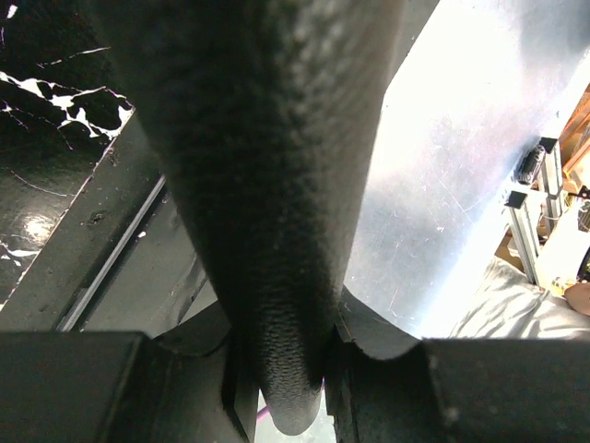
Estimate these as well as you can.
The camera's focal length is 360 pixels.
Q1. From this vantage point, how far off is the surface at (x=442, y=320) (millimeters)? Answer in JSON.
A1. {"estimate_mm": 600}

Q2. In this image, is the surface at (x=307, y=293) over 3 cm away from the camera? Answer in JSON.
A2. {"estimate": true}

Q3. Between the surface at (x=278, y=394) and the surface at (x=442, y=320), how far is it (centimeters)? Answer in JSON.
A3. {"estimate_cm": 56.4}

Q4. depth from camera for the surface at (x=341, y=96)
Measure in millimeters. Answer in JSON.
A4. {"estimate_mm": 44}

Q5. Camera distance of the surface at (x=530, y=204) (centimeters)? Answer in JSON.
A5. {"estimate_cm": 63.0}

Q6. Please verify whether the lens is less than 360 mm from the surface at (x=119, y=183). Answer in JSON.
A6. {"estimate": true}

